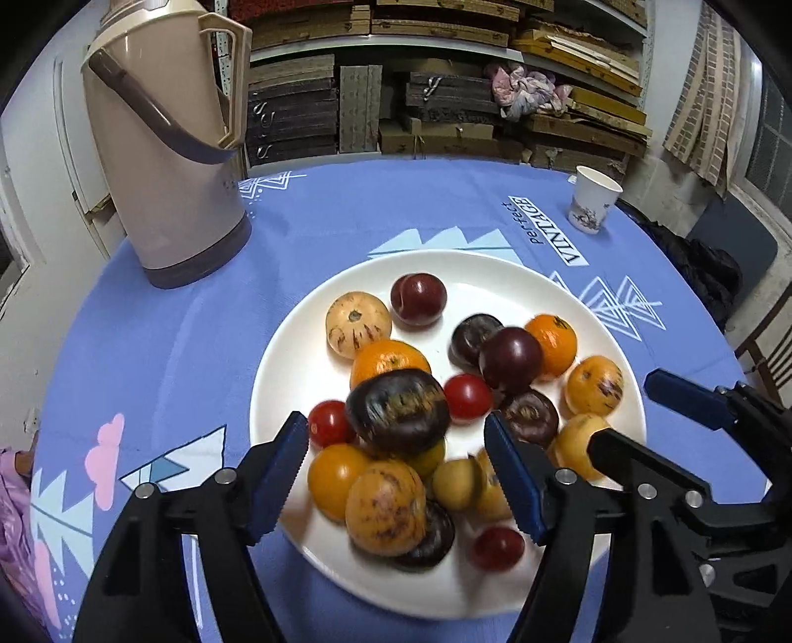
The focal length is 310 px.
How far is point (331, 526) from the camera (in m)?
0.14
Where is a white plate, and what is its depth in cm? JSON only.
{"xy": [301, 374], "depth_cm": 19.2}
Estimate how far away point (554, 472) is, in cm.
7.2
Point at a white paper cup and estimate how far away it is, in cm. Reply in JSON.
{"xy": [598, 190], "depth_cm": 30.7}
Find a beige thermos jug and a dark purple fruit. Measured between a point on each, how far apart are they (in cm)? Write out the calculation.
Beige thermos jug: pixel (188, 141), depth ~ 17.4 cm
Dark purple fruit: pixel (510, 358), depth ~ 16.4 cm
Gap in the image plane ~ 30.3 cm
Depth gap = 17.4 - 16.4 = 1.0 cm
Distance = sqrt(gap in the image plane**2 + depth gap**2) = sqrt(30.3**2 + 1.0**2) = 30.3 cm
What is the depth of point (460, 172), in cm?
45.4
